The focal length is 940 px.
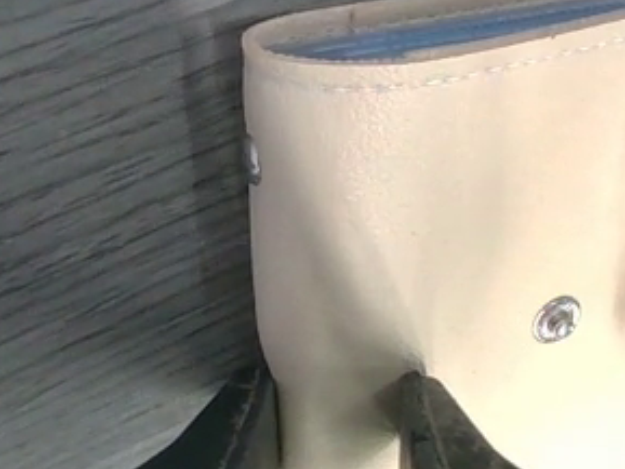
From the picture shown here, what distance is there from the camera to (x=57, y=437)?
0.140 meters

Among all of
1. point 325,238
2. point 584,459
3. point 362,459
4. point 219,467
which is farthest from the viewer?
point 584,459

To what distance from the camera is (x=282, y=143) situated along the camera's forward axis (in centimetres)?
11.8

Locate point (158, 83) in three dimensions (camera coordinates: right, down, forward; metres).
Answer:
(-0.020, -0.019, 0.122)

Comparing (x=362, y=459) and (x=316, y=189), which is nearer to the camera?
(x=316, y=189)

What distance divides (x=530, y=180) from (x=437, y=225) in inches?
0.61

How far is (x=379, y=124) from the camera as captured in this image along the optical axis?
115mm

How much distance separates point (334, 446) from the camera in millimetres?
141

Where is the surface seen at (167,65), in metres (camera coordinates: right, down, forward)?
(-0.018, -0.022, 0.122)

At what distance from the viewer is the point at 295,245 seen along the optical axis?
124 mm

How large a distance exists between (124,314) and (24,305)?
1.4 centimetres

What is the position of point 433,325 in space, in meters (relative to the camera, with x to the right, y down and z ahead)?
(0.018, 0.013, 0.136)

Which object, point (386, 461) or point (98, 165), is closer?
point (98, 165)

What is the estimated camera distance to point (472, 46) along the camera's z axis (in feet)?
0.388

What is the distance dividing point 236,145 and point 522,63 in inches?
1.58

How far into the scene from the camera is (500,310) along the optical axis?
141 millimetres

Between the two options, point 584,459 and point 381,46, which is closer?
point 381,46

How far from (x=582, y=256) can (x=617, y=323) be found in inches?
0.74

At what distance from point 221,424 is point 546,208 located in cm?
5.6

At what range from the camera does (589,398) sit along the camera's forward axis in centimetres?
16.2

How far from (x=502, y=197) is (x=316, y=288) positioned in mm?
29

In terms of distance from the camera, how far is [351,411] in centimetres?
13.8

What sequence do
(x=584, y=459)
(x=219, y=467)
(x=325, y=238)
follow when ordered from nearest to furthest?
(x=219, y=467) < (x=325, y=238) < (x=584, y=459)
